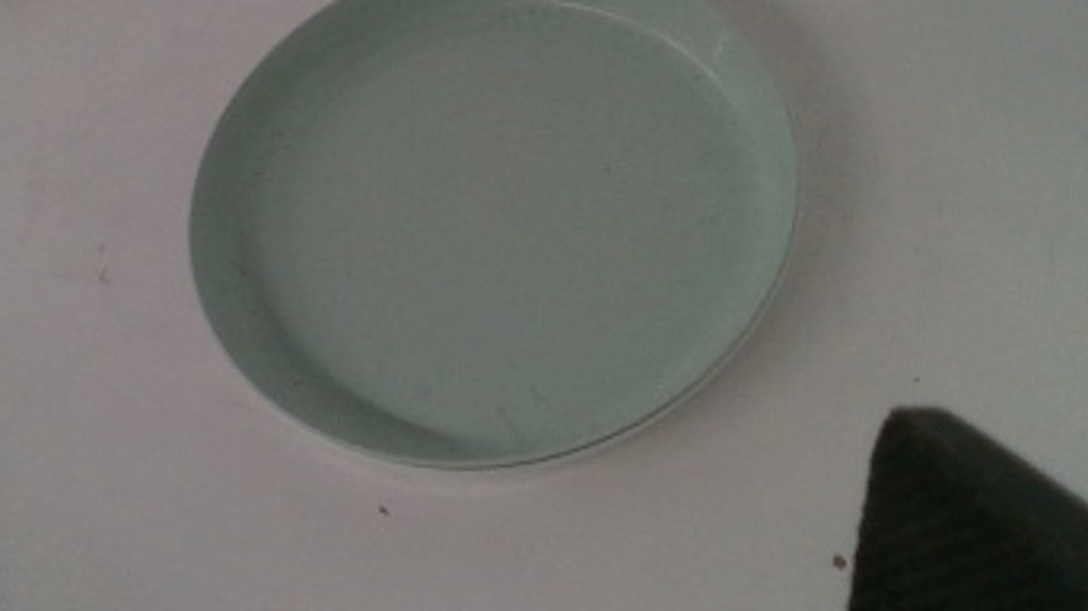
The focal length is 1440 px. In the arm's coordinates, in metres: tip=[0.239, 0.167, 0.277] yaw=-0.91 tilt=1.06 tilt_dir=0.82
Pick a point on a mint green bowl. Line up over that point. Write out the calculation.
Mint green bowl: pixel (497, 192)
Spot straight below the gripper: below the image
Offset right in the image ≈ -0.029 m
Offset up in the image ≈ 0.224 m
Image right, in the arm's axes = (cos(yaw), sin(yaw)) = (cos(-0.91), sin(-0.91)) = (0.614, -0.790)
Image up, in the arm's axes = (-sin(yaw), cos(yaw)) = (0.790, 0.614)
Move = offset right × image right + offset up × image up = -0.029 × (0.614, -0.790) + 0.224 × (0.790, 0.614) = (0.159, 0.160) m
Target = tip + move = (0.239, 0.167) + (0.159, 0.160) = (0.398, 0.327) m
Length of the move = √(0.159² + 0.160²) = 0.226 m
Lined up to begin with (within 0.02 m)? 0.226 ≥ 0.02, so no
